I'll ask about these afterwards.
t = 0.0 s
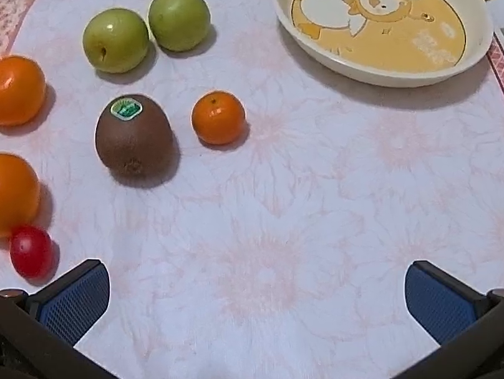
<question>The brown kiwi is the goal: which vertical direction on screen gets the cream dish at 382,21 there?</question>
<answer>down</answer>
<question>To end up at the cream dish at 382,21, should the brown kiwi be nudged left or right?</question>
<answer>right</answer>
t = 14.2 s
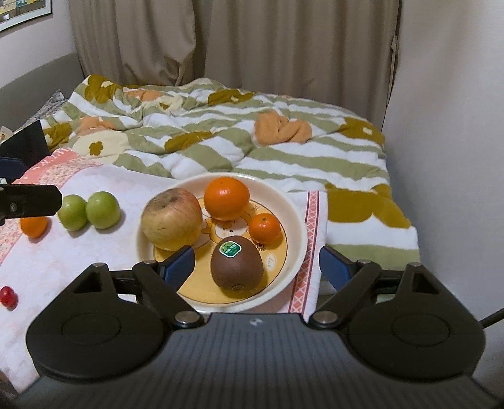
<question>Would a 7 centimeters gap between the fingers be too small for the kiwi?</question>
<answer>no</answer>
